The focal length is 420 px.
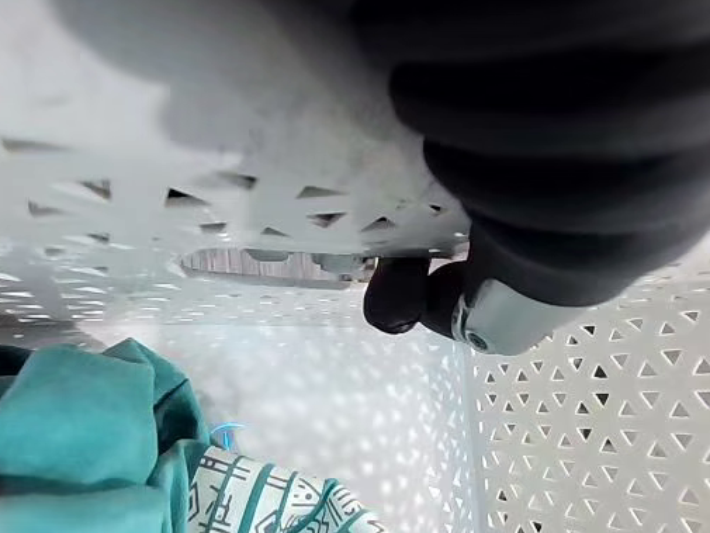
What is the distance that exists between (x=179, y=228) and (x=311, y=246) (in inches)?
1.16

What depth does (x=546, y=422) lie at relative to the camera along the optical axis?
0.23 metres

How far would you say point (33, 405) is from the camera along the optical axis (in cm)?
8.1

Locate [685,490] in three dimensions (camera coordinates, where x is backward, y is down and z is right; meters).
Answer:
(-0.178, 0.095, 0.140)

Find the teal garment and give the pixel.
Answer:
[42,456]

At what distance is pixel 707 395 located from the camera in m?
0.17

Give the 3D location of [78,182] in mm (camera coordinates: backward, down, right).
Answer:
(-61, -12, -39)

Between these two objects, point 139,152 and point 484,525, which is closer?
point 139,152

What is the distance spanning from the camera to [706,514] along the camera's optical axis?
172mm

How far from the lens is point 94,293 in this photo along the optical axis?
0.13 meters

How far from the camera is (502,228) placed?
0.06 m

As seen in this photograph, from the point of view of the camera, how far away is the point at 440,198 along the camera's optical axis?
78 mm

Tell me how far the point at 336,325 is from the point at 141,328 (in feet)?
0.33

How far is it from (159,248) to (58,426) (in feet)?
0.13

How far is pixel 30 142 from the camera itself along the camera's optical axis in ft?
0.17

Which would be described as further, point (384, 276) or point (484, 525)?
point (484, 525)

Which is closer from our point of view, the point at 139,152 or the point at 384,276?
the point at 139,152

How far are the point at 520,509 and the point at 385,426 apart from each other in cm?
8.9
